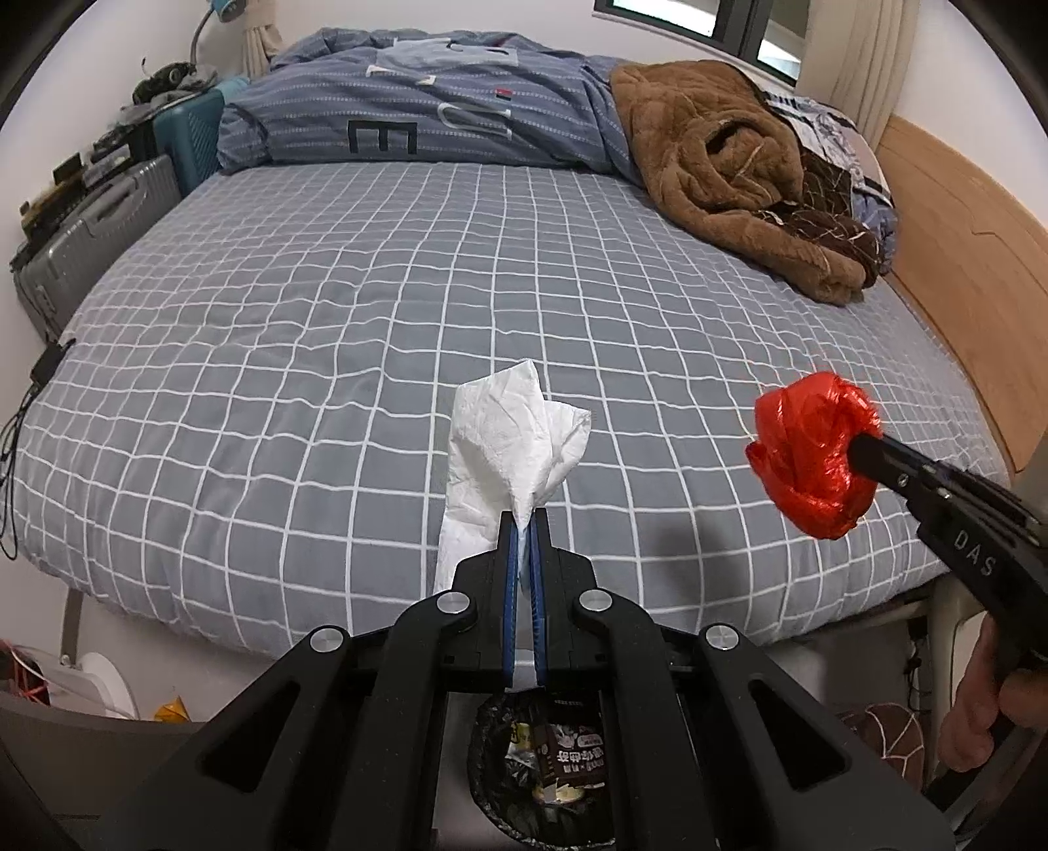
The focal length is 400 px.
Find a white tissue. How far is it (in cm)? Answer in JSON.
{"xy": [504, 438], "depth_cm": 12.9}
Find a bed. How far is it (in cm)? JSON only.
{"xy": [329, 314], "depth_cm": 37.2}
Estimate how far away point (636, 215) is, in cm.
66.0
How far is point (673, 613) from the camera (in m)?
0.248
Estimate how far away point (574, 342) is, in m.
0.390
